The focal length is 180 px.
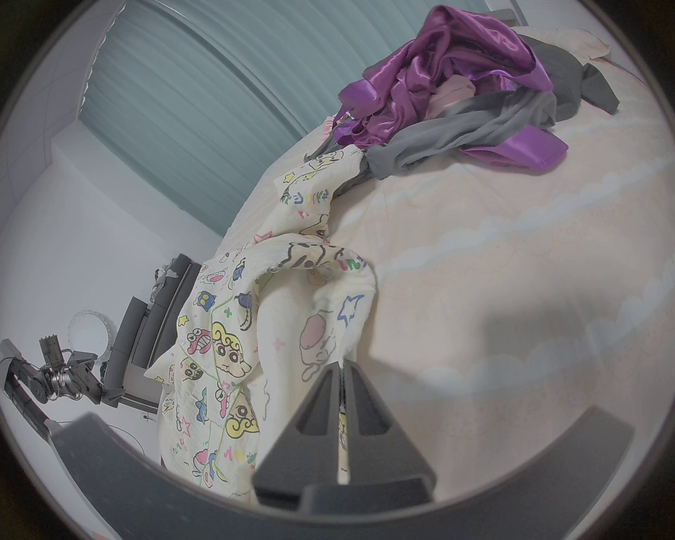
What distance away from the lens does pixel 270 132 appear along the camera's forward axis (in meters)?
1.14

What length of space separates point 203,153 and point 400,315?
197.5 cm

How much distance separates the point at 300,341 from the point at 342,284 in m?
0.05

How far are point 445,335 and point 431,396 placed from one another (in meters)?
0.03

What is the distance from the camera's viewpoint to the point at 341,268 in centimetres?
12.8

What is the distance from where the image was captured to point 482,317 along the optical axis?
7.1 cm

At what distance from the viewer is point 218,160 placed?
1.30 metres

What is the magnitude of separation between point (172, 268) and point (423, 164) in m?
2.20

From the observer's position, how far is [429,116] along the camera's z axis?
125 millimetres

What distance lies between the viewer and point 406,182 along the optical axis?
16.0 centimetres

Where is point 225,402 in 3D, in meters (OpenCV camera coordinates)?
(-0.111, 0.131, 0.138)

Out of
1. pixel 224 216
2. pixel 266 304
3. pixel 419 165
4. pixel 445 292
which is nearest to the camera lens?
pixel 445 292

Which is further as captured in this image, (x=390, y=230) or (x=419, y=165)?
(x=419, y=165)

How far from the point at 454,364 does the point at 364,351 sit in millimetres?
49

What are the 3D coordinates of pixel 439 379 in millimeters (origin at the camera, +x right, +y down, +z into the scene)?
(47, 50, 69)

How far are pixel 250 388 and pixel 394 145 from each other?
0.827 ft

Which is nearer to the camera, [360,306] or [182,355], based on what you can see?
[360,306]

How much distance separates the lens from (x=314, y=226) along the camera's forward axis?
17.2 cm

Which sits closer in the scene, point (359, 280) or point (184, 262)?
point (359, 280)

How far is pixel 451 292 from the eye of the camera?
8.7 centimetres

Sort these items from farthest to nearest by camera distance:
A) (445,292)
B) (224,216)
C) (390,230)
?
1. (224,216)
2. (390,230)
3. (445,292)

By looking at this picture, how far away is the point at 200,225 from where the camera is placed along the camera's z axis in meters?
1.82

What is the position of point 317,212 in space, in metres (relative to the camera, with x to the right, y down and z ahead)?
(-0.018, -0.054, 0.168)
